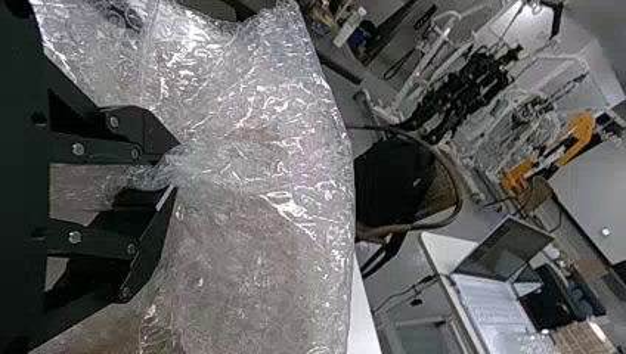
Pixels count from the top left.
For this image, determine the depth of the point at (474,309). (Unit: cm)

87.6 cm.

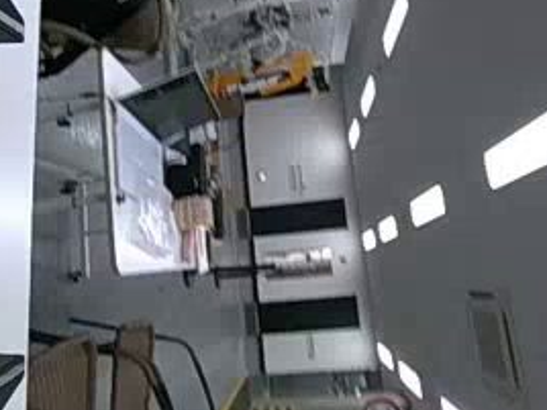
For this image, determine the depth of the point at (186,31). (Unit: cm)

483.9 cm.

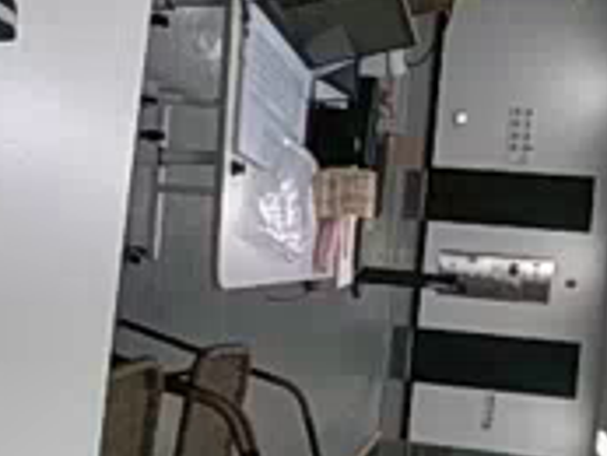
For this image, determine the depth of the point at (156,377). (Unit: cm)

161.2 cm.

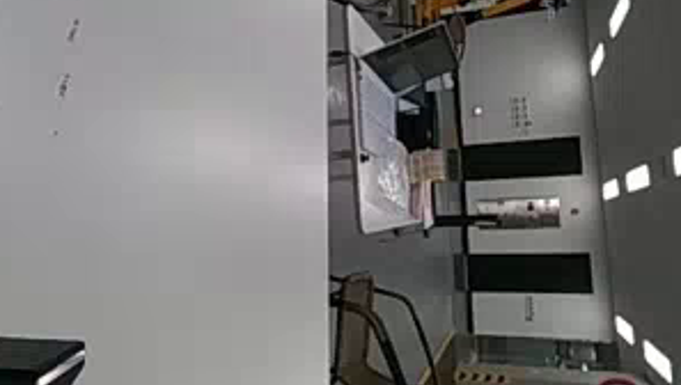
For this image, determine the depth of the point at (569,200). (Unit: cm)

872.1 cm.

